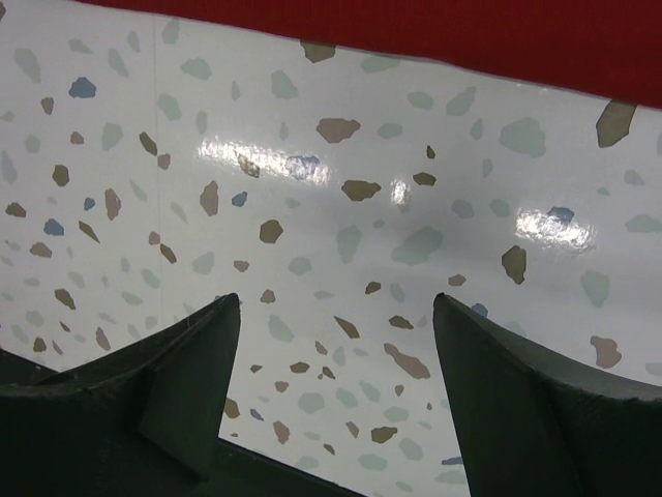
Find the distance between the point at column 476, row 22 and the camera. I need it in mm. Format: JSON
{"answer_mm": 158}
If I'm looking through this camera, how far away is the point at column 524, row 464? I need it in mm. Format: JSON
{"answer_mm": 77}
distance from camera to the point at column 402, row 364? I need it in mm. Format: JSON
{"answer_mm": 233}
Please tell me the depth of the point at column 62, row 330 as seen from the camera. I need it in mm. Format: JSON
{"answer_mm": 315}
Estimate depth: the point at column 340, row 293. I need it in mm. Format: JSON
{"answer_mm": 227}
